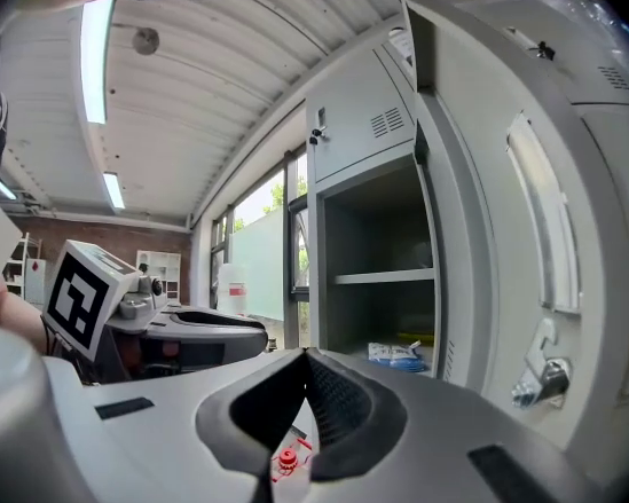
By my estimate, pixel column 353, row 249 is 54.5 centimetres from the camera.
The distance from the camera to pixel column 333, row 342 comes out to 39.9 centimetres.
From pixel column 159, row 234 to pixel column 353, row 249 it is 457.7 centimetres.
Pixel column 165, row 206 has a depth from the camera of 313.3 centimetres.
